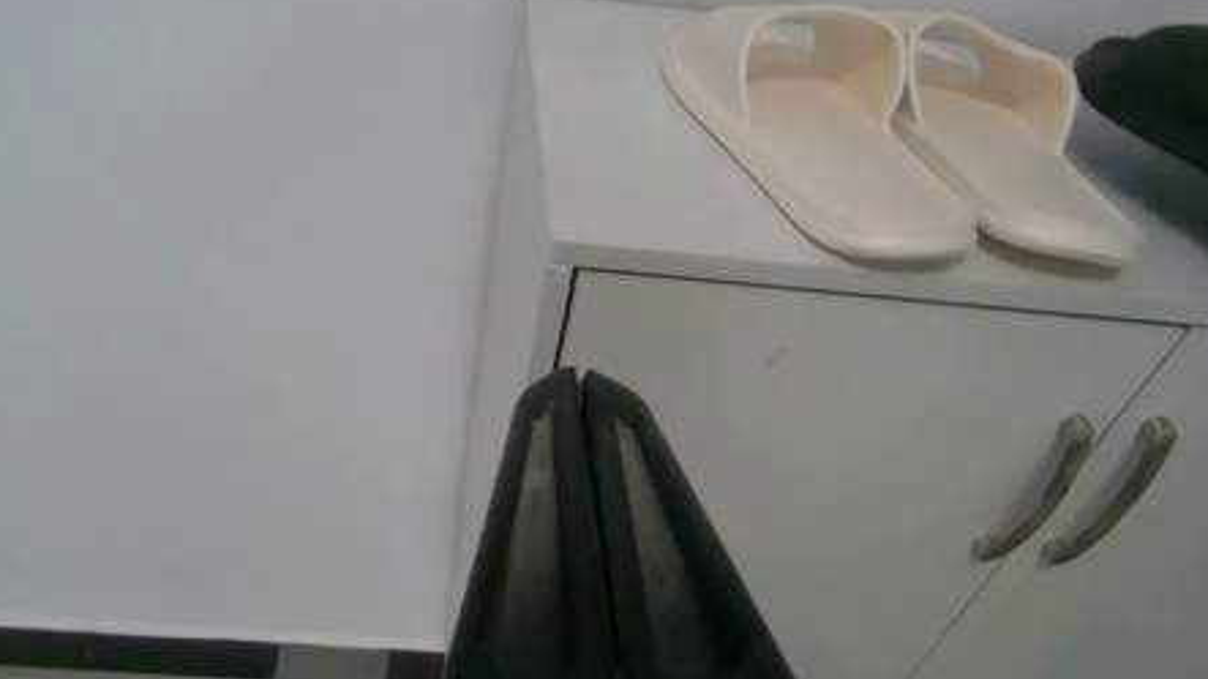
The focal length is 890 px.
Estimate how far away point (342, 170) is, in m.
0.53
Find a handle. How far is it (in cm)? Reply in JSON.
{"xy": [1154, 440], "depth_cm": 34.3}
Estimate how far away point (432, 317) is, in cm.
59.2
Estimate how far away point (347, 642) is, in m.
0.83
